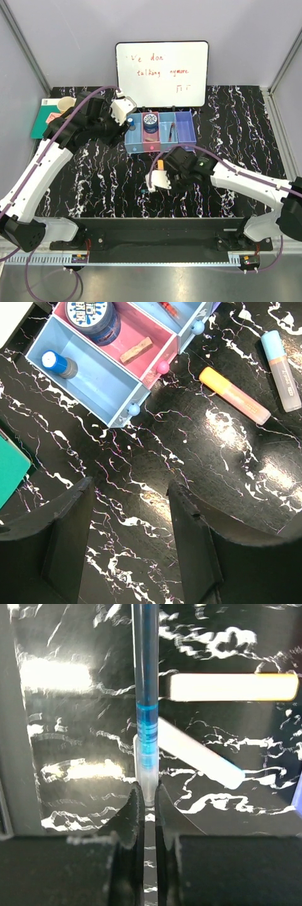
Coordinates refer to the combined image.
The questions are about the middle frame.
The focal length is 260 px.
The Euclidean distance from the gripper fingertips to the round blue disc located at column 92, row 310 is 29 centimetres.
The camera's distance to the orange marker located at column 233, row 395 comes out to 38 centimetres.
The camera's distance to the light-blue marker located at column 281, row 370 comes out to 36 centimetres.
